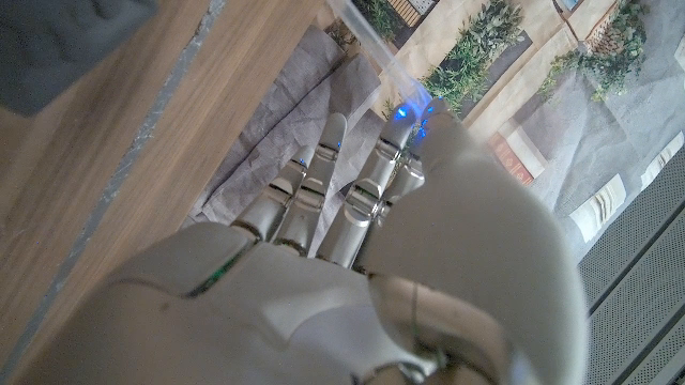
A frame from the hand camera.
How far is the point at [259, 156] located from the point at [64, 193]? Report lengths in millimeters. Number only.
314

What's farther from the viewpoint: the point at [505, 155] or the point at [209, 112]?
point at [505, 155]

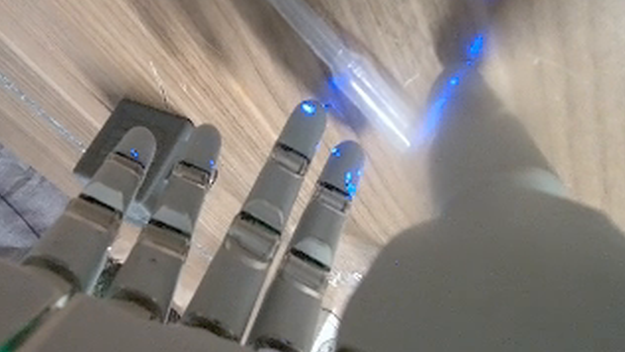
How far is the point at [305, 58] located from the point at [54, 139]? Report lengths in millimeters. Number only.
344

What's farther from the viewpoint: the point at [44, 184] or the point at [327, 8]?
point at [44, 184]

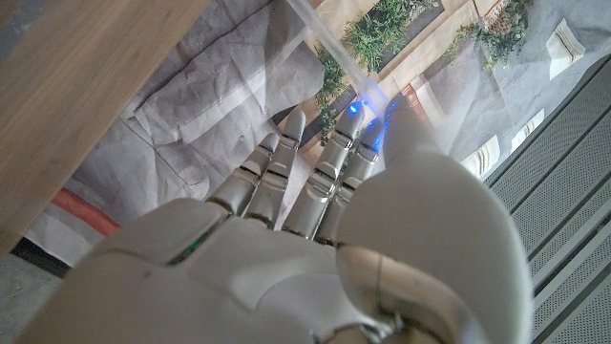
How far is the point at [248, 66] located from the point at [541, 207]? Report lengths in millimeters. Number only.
1575

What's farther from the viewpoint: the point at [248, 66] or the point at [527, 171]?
point at [527, 171]

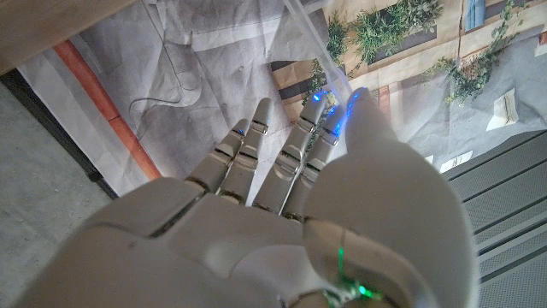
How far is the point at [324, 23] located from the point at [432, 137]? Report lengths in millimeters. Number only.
520

